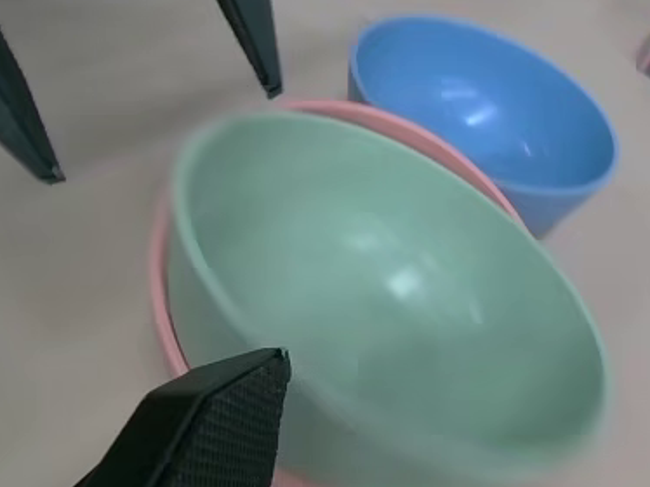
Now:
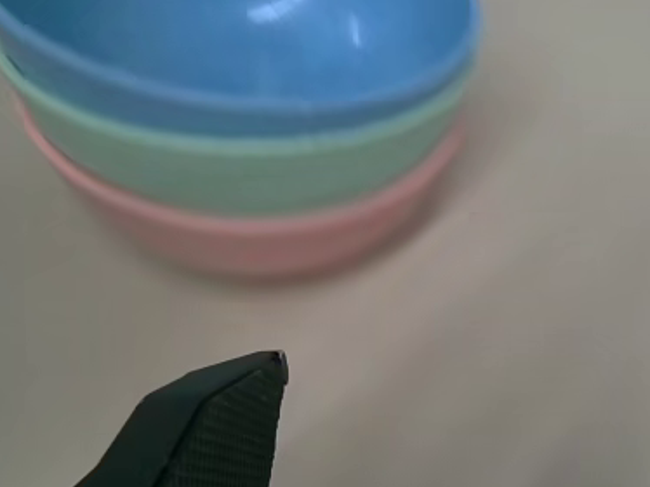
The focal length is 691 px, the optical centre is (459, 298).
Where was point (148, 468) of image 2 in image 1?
on the gripper
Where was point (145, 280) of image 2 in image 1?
hidden
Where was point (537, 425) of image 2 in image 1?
out of view
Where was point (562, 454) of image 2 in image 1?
out of view
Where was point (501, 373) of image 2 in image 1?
out of view
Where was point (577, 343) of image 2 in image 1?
out of view
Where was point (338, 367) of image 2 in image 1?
out of view
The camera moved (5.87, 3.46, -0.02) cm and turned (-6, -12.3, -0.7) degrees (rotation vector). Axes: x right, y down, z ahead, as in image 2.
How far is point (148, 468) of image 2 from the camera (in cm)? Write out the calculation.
Same point in image 1: it moves with the camera, so can't triangulate
Estimated depth ≈ 6.5 cm
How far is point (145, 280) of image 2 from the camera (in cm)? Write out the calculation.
Same point in image 1: hidden, so can't triangulate
Estimated depth ≈ 21.4 cm
